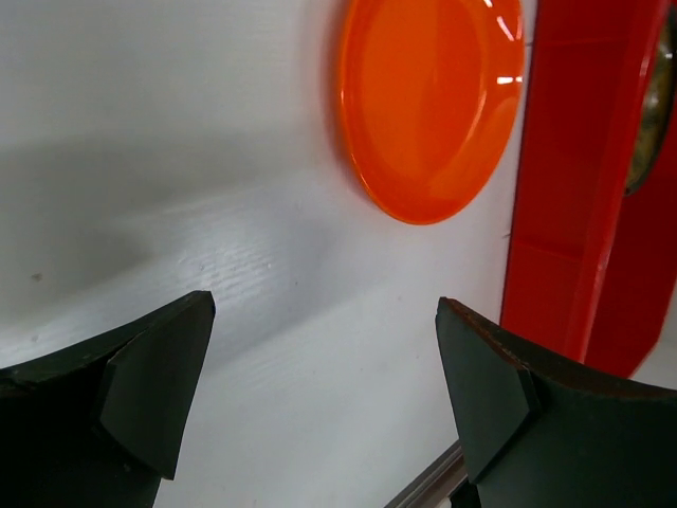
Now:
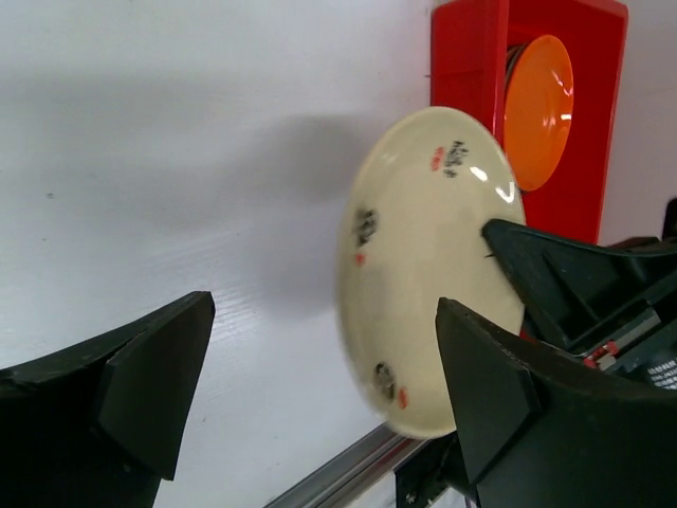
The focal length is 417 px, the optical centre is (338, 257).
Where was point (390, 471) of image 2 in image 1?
[446, 498]
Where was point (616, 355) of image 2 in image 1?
out of view
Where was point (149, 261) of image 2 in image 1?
hidden
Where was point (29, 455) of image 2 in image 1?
on the gripper
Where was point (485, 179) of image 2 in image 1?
moved
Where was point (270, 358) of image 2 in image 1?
[330, 418]
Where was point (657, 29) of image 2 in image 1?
out of view
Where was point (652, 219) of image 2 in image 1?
out of view
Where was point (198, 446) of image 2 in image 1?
out of view
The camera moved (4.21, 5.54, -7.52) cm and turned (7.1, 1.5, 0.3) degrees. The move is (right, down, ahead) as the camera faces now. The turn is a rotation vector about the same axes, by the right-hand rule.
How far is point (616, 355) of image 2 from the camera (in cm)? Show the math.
Match in image 1: out of view, so can't triangulate
Estimated depth ~ 21.7 cm
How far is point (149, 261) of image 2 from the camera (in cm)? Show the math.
Match in image 1: hidden, so can't triangulate
Estimated depth ~ 24.8 cm
